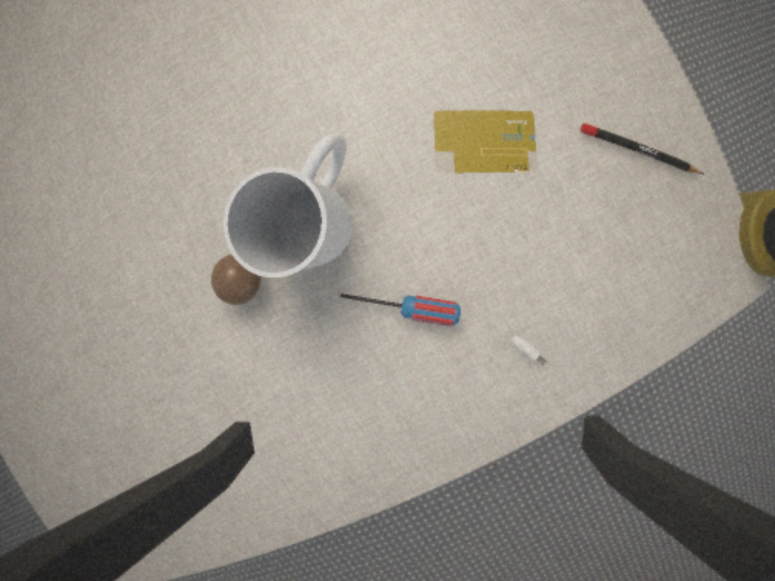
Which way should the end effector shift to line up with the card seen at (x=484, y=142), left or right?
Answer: Right.
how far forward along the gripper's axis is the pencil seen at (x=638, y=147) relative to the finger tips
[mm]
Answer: 247 millimetres.
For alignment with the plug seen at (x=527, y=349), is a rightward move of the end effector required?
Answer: Yes.
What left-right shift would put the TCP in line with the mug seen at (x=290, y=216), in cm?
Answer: Left by 10.9 centimetres.
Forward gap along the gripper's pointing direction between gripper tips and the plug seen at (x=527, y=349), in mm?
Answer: 245 millimetres.
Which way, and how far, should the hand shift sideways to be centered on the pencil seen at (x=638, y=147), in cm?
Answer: Right by 19.1 centimetres.
